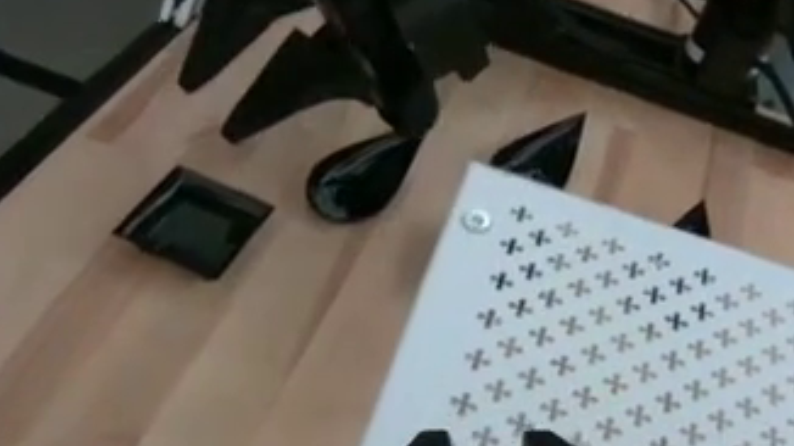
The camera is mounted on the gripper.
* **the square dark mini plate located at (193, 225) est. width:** 5.9 cm
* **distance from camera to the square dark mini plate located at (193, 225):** 42.6 cm
